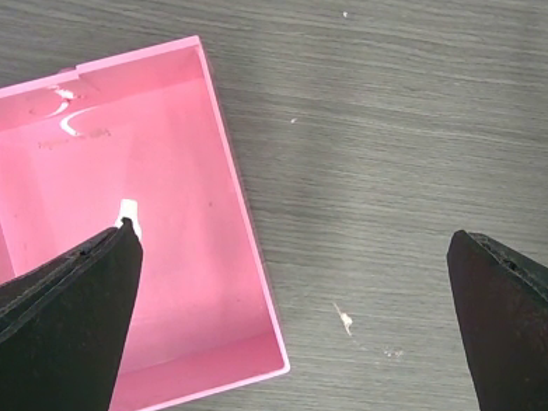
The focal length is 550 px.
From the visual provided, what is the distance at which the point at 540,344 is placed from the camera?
9.3 centimetres

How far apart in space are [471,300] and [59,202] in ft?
0.882

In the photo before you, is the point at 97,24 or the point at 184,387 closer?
the point at 184,387

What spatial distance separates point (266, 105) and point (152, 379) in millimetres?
169

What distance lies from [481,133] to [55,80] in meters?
0.243

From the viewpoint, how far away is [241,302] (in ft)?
1.107

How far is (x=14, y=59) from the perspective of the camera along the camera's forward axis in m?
0.330

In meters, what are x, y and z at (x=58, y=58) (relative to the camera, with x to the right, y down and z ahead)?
(-0.128, -0.088, 0.330)

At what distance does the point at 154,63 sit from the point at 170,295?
0.459 feet

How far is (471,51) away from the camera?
33.1cm

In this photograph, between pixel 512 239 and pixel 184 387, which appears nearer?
pixel 184 387

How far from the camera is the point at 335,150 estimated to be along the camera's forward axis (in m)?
0.334

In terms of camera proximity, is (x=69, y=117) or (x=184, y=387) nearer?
(x=184, y=387)

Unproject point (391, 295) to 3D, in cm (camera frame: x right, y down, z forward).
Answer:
(7.3, 5.5, 34.0)

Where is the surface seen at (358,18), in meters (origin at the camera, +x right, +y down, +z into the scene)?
(0.052, -0.114, 0.330)

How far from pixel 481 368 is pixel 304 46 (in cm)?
24.8

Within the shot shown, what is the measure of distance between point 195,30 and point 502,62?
7.52 inches

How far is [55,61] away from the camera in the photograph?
33.0 cm

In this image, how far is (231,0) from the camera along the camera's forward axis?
1.079 ft

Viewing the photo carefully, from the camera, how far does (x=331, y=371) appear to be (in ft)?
1.123

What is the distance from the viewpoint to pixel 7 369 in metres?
0.086
